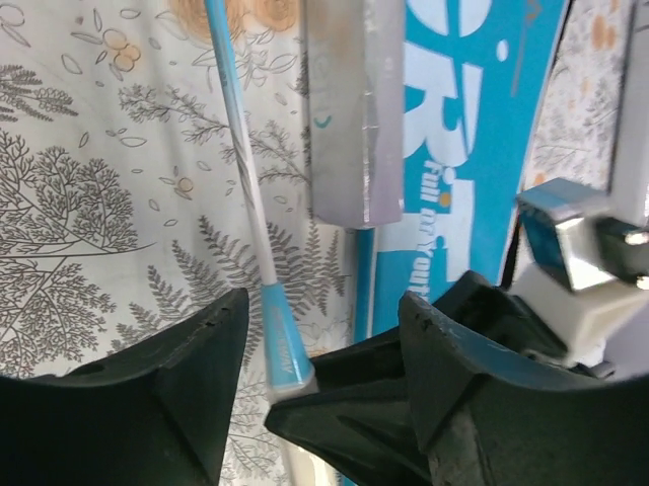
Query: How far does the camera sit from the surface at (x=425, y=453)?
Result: ~0.111 metres
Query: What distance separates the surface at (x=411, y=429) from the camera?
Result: ~0.172 metres
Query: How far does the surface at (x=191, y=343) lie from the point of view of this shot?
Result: ~0.091 metres
